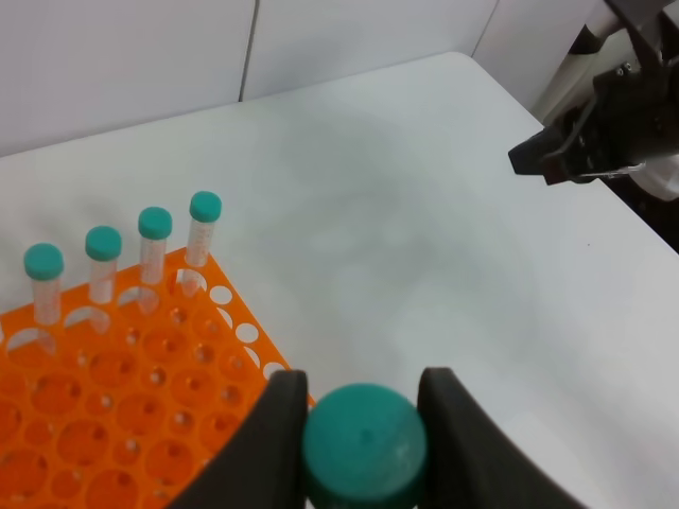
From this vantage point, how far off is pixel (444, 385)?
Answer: 11.1 centimeters.
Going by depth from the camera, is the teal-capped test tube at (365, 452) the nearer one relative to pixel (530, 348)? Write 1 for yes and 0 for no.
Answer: 1
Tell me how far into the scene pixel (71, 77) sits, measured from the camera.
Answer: 50.2 centimeters.
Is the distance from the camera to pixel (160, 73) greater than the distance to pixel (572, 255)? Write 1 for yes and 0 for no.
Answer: 0
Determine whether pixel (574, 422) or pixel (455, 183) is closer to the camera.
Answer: Pixel (574, 422).
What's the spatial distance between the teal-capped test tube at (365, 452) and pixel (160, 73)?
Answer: 50.9 centimeters.
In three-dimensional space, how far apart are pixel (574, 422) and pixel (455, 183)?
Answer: 26.4 centimeters.
